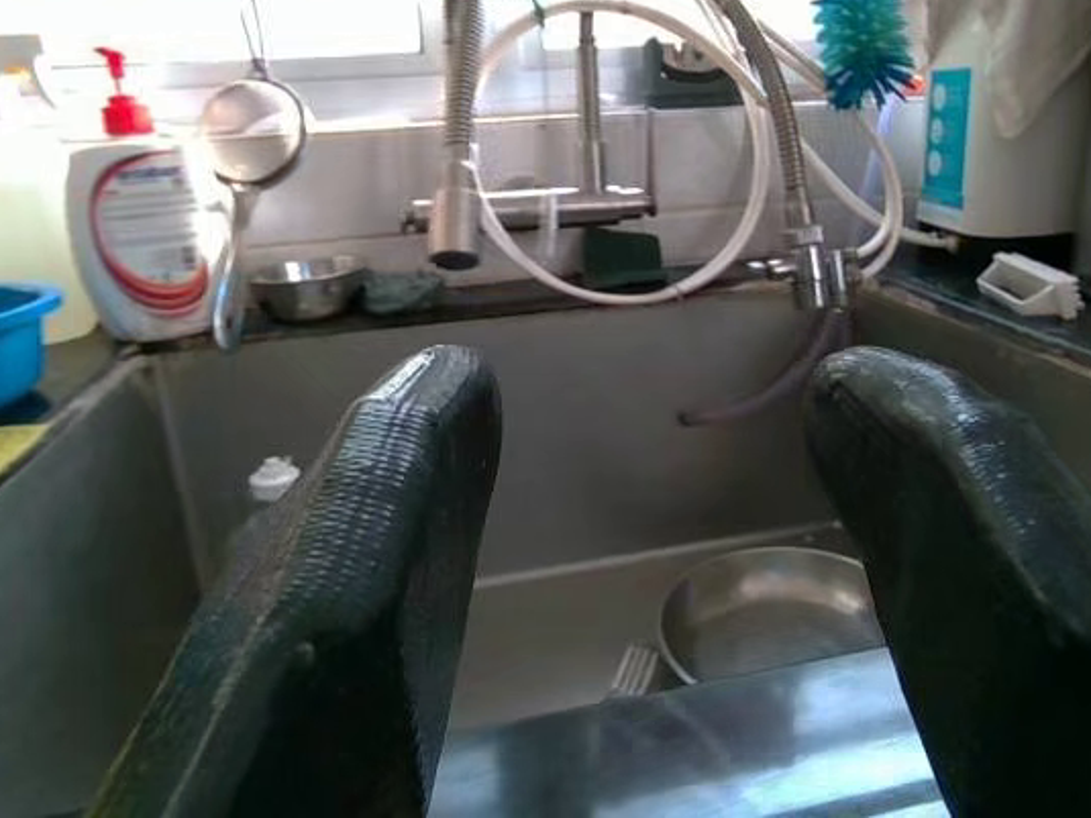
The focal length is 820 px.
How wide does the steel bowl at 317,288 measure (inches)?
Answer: 2.7 inches
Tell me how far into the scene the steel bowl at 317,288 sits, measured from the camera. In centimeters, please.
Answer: 56.0 centimeters
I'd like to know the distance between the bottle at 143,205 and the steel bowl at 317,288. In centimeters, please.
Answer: 11.7 centimeters
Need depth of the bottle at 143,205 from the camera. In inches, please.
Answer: 20.4 inches
